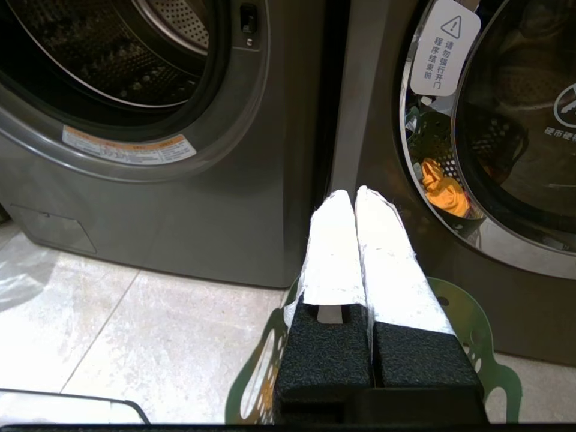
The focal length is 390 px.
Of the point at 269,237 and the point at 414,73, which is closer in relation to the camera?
the point at 414,73

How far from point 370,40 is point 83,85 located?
0.55 meters

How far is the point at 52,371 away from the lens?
759 millimetres

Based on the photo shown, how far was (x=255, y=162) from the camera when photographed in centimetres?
60.7

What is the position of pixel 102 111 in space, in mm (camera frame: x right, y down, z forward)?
(-315, -178, 691)

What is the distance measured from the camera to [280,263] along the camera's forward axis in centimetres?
79.1

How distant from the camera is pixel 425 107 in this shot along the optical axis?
43.1cm

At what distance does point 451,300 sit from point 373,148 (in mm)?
243

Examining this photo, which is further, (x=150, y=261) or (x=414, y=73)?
(x=150, y=261)

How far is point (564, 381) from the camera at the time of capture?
0.72m

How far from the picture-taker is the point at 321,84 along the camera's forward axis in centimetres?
52.4

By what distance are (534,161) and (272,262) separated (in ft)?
1.67

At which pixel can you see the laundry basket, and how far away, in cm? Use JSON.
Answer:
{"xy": [464, 323], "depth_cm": 52.9}

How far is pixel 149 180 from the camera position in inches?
26.73

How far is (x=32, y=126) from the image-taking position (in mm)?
692

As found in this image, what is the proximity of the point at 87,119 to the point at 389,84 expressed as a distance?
503 millimetres

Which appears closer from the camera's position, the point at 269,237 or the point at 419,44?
the point at 419,44

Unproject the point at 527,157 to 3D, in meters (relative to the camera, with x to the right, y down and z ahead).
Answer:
(0.289, -0.070, 0.443)
